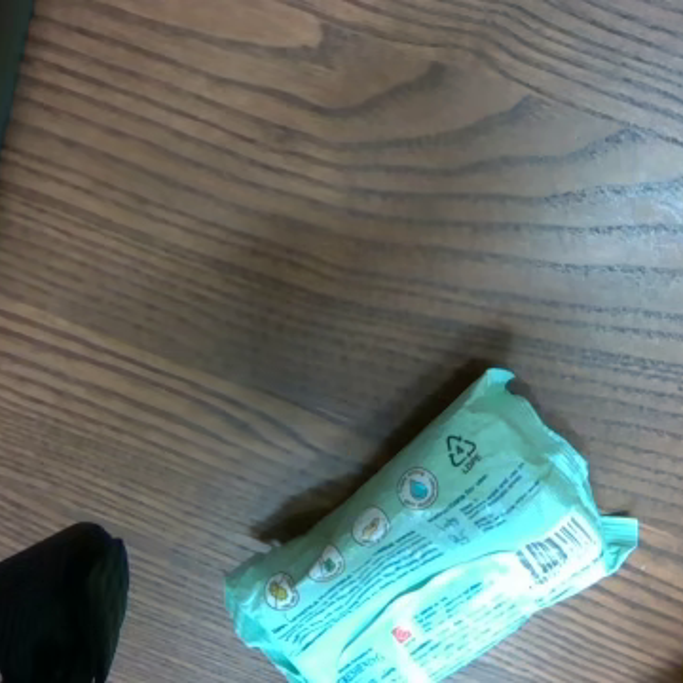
[request] Let me know the length of the barcode label. [mm] Digits only.
[reply] 24
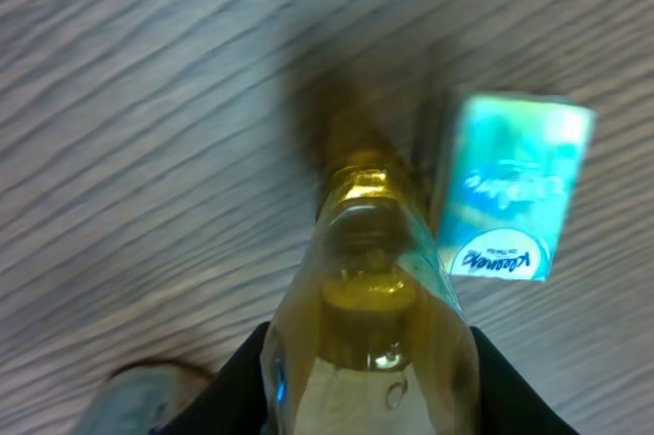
[request] Let me know the length of the teal packet. [mm] Digits only.
[reply] 74
